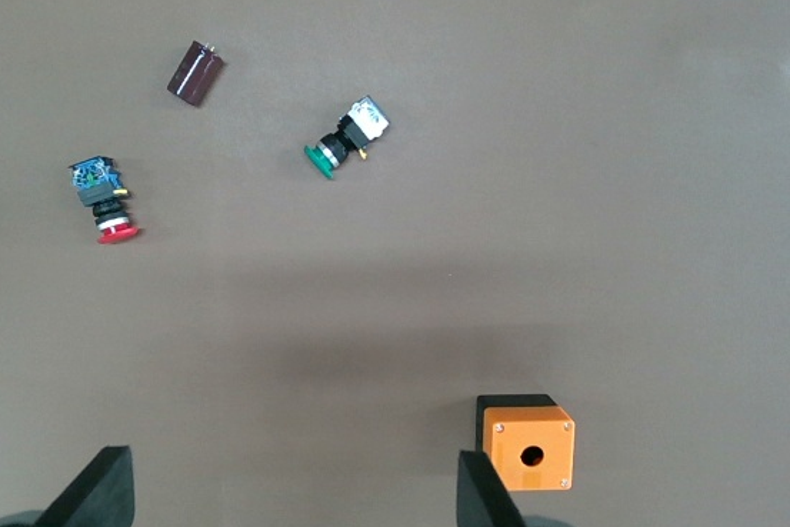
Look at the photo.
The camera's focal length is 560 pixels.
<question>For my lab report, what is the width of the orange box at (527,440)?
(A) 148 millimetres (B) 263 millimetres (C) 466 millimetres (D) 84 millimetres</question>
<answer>D</answer>
